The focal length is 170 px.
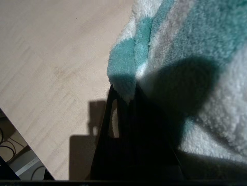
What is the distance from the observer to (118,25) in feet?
0.547

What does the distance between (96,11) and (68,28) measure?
0.034 m

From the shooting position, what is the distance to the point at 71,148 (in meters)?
0.162

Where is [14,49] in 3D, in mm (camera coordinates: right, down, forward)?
(-123, -48, 177)

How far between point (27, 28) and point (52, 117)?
0.103 metres

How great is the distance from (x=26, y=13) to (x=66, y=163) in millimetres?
168

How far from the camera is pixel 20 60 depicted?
175 mm

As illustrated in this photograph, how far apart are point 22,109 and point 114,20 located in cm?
13.4

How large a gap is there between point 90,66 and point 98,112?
0.046m

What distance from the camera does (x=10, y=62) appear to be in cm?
17.7

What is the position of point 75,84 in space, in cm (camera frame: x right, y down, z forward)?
(-4.9, -0.9, 16.6)

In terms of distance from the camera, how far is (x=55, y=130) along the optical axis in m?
0.165

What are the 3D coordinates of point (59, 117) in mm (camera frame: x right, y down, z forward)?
(-66, 25, 166)

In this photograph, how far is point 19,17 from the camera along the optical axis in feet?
0.589

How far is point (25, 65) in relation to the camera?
17.4cm

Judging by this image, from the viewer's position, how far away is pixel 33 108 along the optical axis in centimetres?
16.9

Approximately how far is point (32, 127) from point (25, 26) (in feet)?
0.367

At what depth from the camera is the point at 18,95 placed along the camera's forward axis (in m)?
0.172
